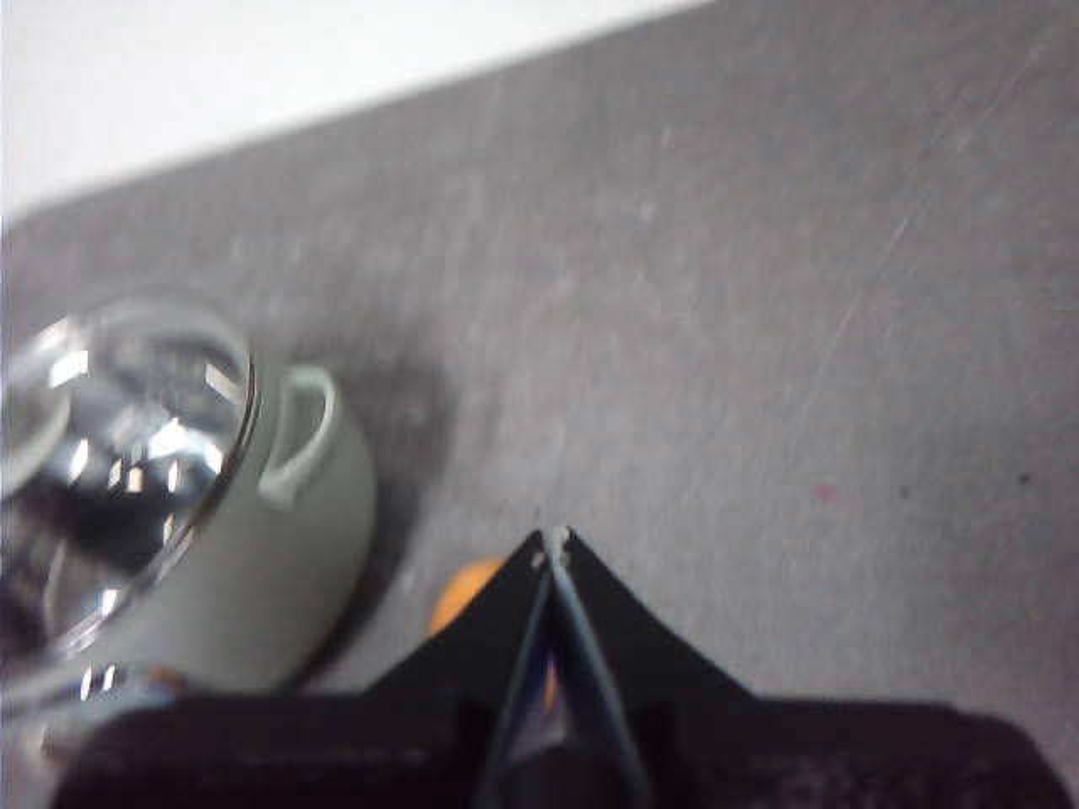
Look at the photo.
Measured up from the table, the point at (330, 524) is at 6 centimeters.
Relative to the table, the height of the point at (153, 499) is 6 centimeters.
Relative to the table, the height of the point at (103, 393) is 12 centimeters.
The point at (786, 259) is 0 centimeters above the table.
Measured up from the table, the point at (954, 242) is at 0 centimeters.
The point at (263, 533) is 10 centimeters above the table.
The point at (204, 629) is 10 centimeters above the table.
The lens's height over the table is 37 centimeters.
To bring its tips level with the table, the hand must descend 25 centimeters.
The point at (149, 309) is 14 centimeters above the table.
